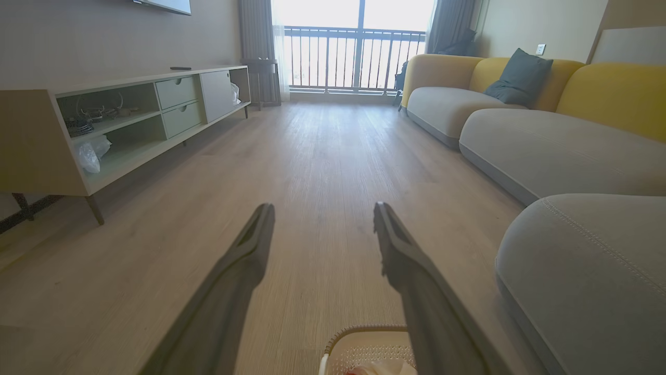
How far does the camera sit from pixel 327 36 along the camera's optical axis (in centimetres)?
345.4

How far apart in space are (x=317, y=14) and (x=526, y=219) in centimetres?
363.3

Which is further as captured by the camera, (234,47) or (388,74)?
(388,74)

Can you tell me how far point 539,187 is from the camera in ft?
3.417

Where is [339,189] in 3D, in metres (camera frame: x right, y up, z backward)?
(0.039, -0.052, -1.293)

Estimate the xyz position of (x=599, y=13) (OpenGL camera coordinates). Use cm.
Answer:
(177.6, 110.0, -155.8)

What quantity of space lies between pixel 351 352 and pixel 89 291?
77.1 centimetres

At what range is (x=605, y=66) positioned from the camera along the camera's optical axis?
50.90 inches

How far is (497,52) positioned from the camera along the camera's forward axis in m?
2.630

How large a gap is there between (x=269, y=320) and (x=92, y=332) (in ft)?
1.437

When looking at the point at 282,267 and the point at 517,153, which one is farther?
the point at 517,153

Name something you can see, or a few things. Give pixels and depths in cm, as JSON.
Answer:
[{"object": "grey cushion", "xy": [520, 78], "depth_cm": 172.4}]

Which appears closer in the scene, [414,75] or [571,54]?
[571,54]

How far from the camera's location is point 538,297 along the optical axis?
20.28 inches

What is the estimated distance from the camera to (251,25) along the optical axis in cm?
308.8

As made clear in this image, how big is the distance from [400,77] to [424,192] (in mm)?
2404

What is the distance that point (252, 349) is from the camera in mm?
581

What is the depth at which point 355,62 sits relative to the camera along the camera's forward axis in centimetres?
359.7
